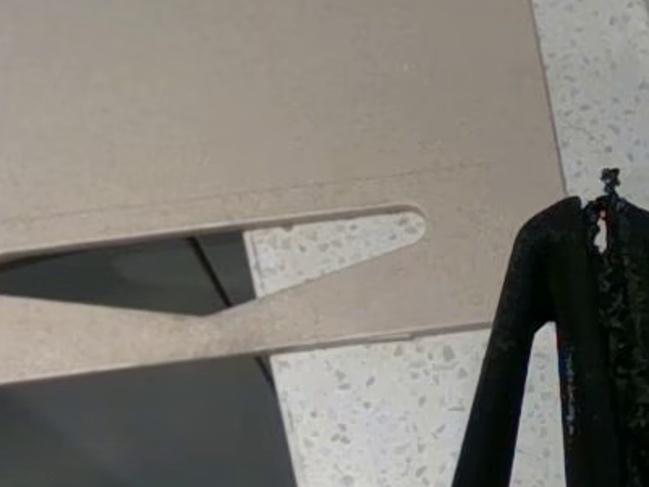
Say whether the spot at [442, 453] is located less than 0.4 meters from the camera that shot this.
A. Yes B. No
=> A
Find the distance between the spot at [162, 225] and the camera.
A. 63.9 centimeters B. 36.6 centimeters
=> B
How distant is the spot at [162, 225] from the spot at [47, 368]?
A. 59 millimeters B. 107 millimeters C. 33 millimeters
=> A
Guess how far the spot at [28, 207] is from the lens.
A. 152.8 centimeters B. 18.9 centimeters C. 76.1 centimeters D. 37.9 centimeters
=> D
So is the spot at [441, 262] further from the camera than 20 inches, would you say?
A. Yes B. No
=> B
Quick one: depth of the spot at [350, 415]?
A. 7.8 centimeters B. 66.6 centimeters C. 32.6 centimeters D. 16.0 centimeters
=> C
